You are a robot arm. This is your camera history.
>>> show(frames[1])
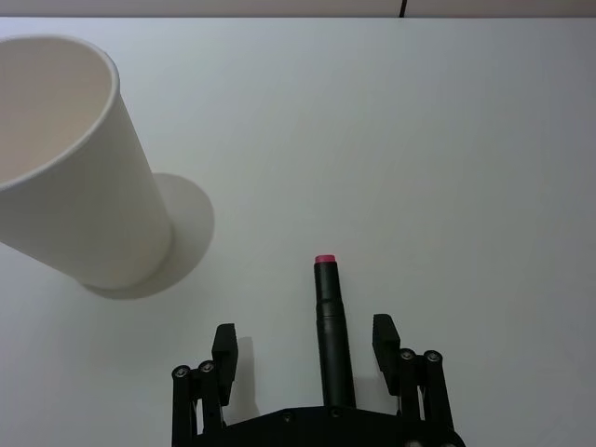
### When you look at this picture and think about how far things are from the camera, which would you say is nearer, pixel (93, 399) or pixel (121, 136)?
pixel (121, 136)

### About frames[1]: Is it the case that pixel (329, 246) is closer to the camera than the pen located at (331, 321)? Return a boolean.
false

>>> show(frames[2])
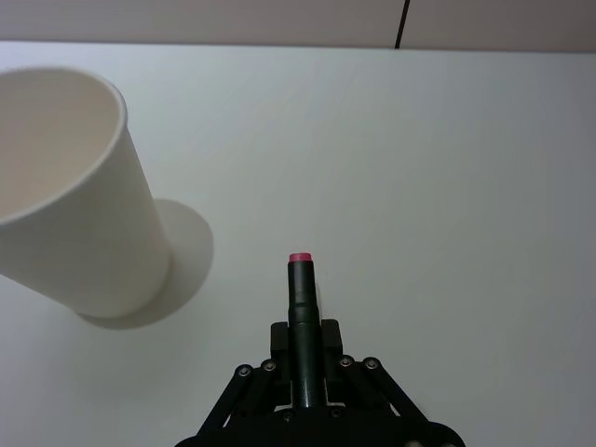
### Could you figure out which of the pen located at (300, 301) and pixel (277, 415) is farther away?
pen located at (300, 301)

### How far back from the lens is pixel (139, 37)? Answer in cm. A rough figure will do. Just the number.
37

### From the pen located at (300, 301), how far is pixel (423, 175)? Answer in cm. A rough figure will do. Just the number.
16

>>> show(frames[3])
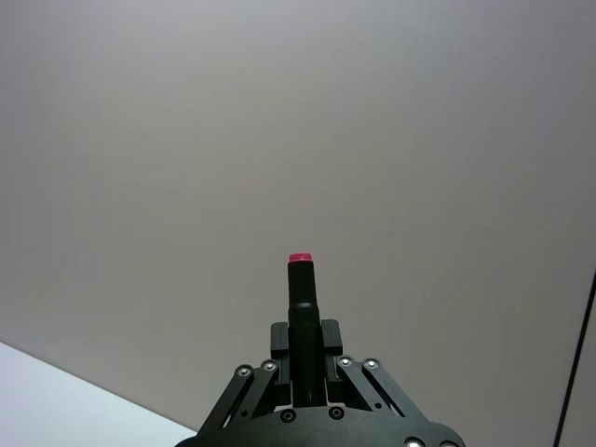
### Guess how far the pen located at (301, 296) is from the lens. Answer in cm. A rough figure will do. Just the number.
16

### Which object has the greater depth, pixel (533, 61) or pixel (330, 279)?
pixel (330, 279)

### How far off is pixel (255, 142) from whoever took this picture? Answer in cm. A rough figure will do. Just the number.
44

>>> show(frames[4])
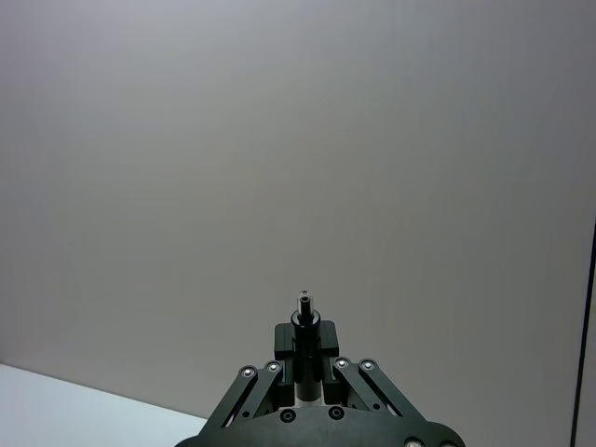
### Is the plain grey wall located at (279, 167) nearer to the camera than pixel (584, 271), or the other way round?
pixel (584, 271)

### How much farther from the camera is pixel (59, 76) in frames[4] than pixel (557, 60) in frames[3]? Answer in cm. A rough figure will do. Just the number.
21

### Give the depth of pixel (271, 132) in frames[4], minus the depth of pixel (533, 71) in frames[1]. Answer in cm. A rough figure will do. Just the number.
15

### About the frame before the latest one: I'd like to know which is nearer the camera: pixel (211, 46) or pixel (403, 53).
pixel (403, 53)

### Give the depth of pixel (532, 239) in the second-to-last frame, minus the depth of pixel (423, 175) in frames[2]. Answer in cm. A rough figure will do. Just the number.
7

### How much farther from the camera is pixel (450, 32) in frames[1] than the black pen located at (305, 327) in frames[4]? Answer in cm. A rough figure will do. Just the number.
17

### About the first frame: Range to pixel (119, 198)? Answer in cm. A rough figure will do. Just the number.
16

